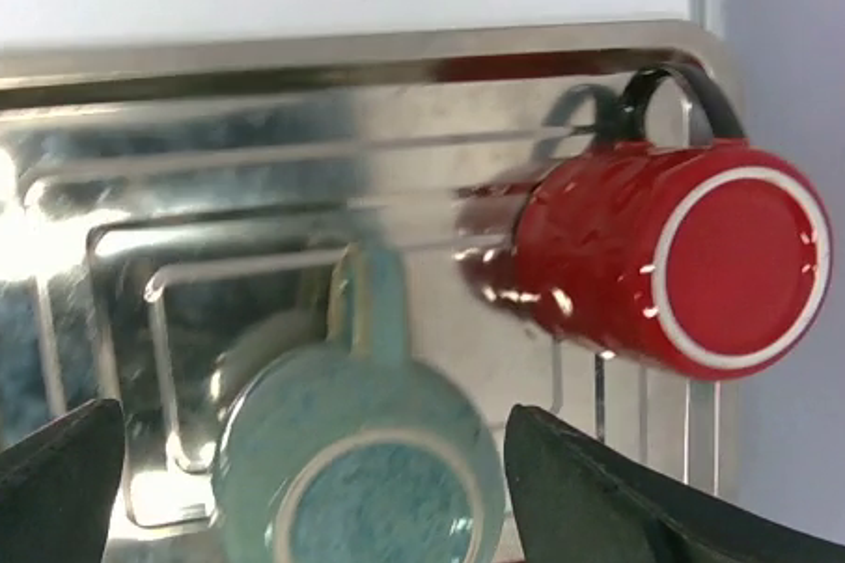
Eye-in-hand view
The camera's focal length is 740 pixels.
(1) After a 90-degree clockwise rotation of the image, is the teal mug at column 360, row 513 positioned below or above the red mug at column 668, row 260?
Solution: above
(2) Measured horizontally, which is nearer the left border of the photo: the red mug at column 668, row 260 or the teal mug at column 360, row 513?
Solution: the teal mug
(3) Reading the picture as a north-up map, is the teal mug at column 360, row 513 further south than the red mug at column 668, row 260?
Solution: yes
